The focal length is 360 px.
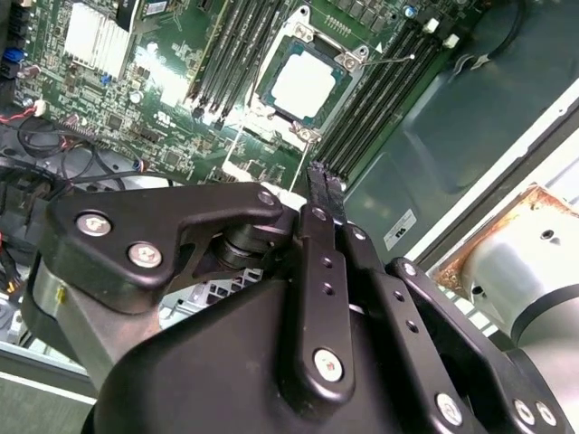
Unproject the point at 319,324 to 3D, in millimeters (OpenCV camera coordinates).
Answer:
(6, 21, 70)

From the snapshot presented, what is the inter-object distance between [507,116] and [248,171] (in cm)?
22.1

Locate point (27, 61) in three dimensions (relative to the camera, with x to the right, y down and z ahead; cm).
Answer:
(-21.7, -12.8, 29.5)

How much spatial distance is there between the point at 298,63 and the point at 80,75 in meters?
0.18

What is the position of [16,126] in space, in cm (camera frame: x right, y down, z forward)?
(-24.2, -8.0, 31.7)

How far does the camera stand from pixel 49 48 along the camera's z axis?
290mm

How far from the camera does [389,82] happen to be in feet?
0.98

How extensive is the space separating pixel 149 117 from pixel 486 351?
313 millimetres

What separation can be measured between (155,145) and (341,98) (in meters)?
0.18

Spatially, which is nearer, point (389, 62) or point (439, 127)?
point (439, 127)

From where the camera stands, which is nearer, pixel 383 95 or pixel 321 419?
pixel 321 419

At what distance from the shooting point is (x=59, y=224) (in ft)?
0.22

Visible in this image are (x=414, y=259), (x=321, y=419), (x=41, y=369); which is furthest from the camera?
(x=41, y=369)

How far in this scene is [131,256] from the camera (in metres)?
0.07

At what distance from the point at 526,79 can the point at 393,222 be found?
11.8 centimetres

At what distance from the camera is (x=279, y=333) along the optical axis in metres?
0.07

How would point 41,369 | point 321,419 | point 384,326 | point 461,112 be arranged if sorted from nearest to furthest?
1. point 321,419
2. point 384,326
3. point 461,112
4. point 41,369

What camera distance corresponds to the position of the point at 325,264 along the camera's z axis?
0.308 feet

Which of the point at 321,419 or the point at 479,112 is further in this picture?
the point at 479,112

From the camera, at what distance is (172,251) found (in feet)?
0.25

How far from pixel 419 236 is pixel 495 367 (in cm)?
14.2

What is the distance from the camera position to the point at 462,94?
0.841 ft

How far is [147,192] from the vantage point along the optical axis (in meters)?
0.09
